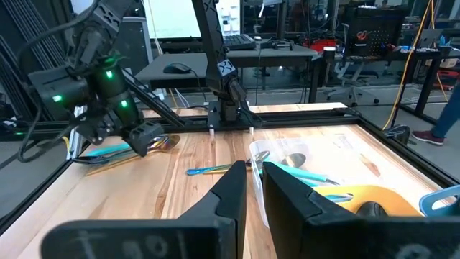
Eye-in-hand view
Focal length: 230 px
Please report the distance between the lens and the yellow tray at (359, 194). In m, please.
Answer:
0.308 m
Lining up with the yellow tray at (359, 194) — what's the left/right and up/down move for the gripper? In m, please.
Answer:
0.156 m right, then 0.134 m down
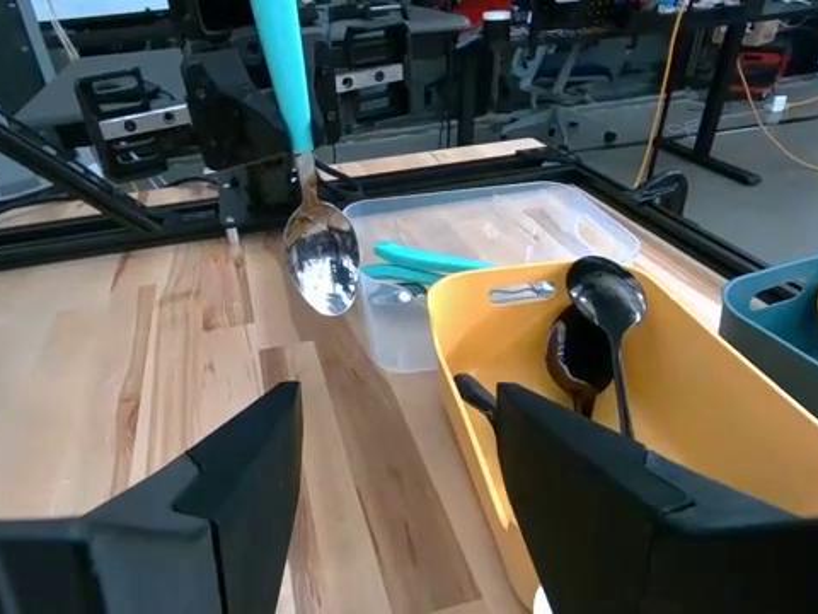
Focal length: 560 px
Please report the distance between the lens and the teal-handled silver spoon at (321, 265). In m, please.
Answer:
0.263 m
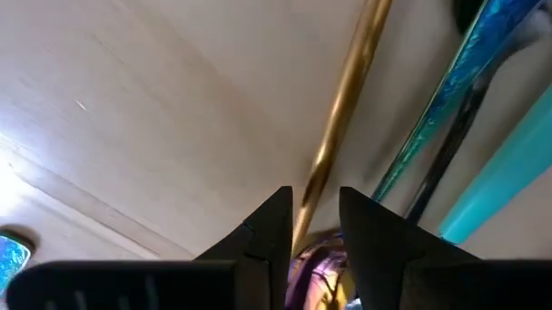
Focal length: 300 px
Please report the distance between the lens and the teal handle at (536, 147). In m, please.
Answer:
0.102 m
